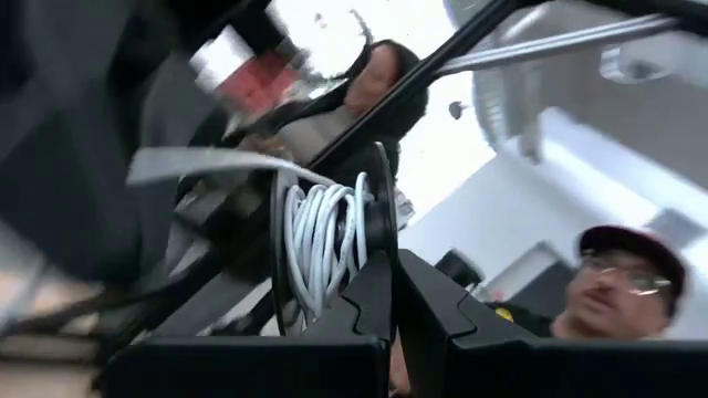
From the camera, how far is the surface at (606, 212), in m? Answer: 2.86 meters
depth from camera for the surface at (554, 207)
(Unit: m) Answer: 3.10 meters
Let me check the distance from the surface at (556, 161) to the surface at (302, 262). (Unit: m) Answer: 3.68 meters
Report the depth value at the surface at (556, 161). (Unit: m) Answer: 3.27 meters
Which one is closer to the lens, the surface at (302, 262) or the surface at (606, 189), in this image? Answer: the surface at (302, 262)
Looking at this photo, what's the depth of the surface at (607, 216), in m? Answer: 2.85 meters
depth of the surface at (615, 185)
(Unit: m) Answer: 2.92 meters
